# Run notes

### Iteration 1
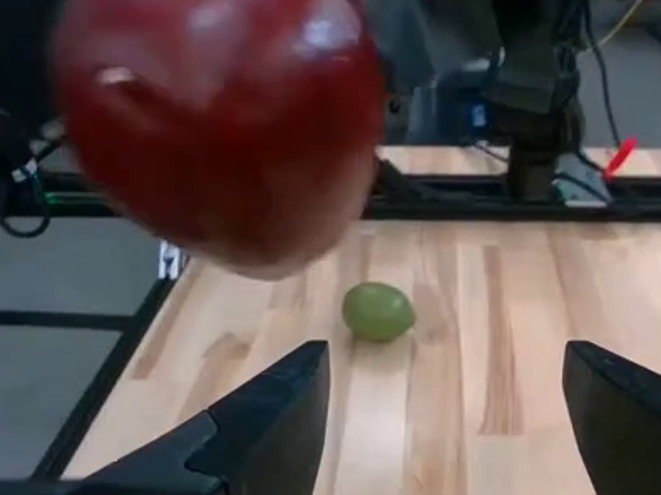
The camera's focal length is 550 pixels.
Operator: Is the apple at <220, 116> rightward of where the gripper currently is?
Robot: no
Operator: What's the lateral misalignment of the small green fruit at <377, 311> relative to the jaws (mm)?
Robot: left 36
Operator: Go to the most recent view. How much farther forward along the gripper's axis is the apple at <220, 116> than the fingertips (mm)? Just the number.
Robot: 15

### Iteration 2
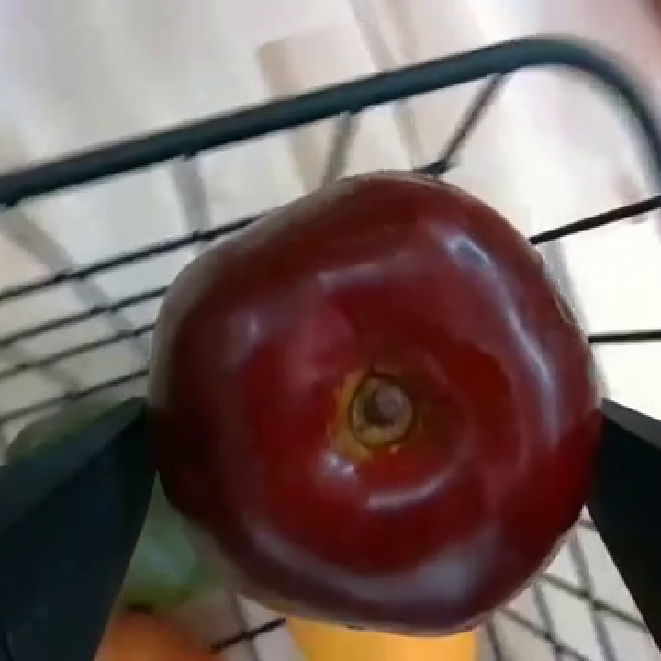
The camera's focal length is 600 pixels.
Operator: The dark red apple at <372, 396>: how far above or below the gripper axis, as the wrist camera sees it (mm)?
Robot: up 17
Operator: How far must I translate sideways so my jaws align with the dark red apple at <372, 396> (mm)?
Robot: left 3

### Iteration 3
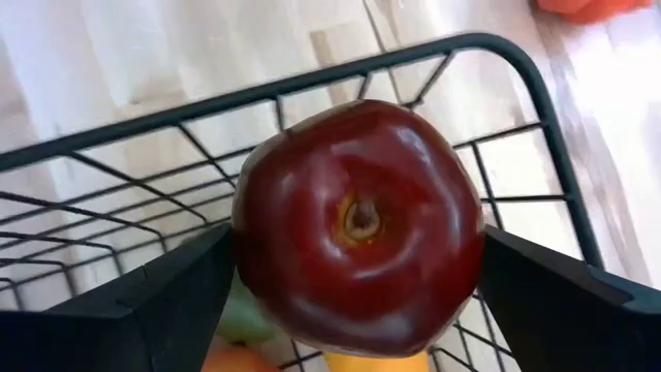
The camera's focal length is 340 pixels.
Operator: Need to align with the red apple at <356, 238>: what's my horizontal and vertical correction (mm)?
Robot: left 4, then up 14

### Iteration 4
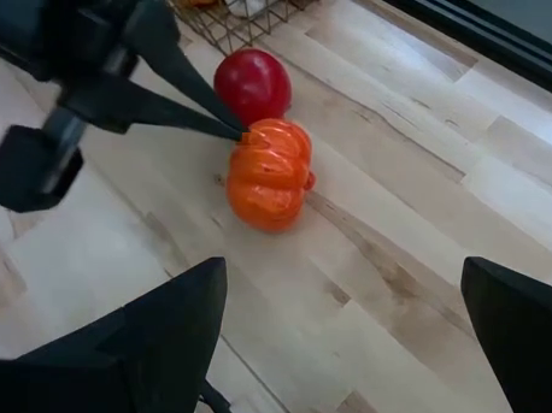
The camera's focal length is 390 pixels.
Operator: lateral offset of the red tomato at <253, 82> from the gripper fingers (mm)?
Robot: left 64
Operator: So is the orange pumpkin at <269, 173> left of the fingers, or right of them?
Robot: left
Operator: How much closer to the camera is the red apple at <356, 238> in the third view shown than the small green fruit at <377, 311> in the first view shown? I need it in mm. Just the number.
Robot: 355
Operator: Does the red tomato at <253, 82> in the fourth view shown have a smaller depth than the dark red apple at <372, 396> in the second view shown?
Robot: no
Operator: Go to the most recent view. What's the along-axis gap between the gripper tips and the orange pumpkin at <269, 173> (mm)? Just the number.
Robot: 167
